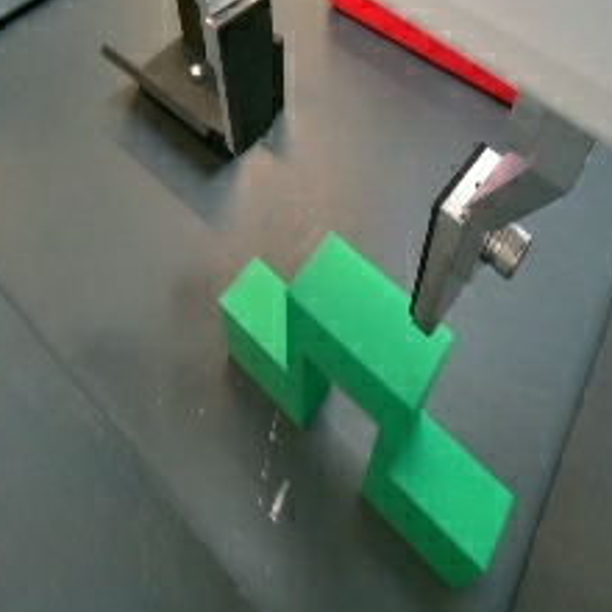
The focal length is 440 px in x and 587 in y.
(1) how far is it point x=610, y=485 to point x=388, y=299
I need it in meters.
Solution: 0.144
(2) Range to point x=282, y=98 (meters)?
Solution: 0.363
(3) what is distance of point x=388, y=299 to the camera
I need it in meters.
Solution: 0.173
